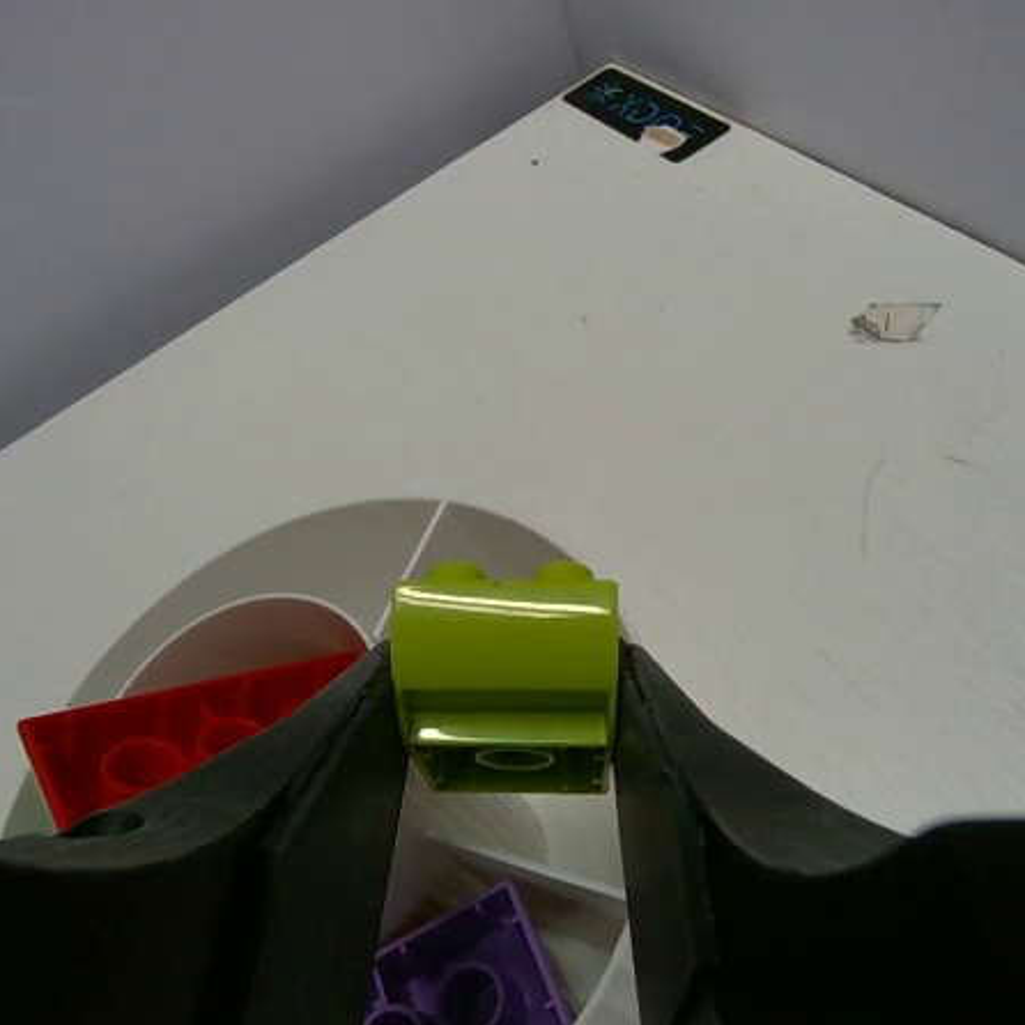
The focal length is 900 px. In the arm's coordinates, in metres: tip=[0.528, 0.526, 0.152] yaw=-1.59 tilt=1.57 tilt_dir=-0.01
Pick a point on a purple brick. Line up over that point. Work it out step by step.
Purple brick: pixel (469, 1012)
Going straight down, the gripper lands at: (511, 665)
Gap right in the image ≈ -0.020 m
Gap up in the image ≈ -0.042 m
Image right, in the arm's axes = (cos(yaw), sin(yaw)) = (cos(-1.59), sin(-1.59)) = (-0.019, -1.000)
Image up, in the arm's axes = (-sin(yaw), cos(yaw)) = (1.000, -0.019)
Move = gap right · image right + gap up · image up = -0.020 · (-0.019, -1.000) + (-0.042) · (1.000, -0.019) = (-0.042, 0.021) m
Target = tip + move = (0.528, 0.526) + (-0.042, 0.021) = (0.486, 0.547) m
Distance to move = √((-0.042)² + 0.021²) = 0.047 m
Lined up before the move (within 0.02 m)? 0.047 ≥ 0.02, so no
